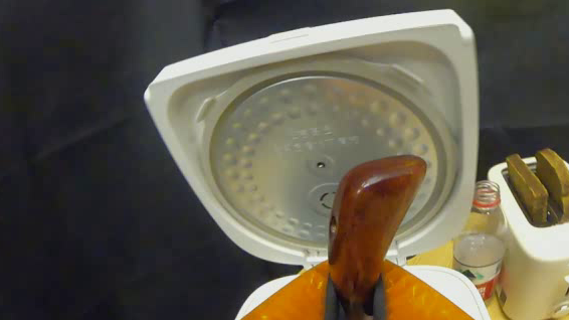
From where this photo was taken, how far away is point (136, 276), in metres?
about 0.658 metres
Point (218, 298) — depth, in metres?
about 0.803 metres
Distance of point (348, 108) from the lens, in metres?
about 0.192 metres
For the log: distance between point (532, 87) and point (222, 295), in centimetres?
about 90.0 centimetres
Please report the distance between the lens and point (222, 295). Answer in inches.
about 31.9 inches
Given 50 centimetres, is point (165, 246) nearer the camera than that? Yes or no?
no
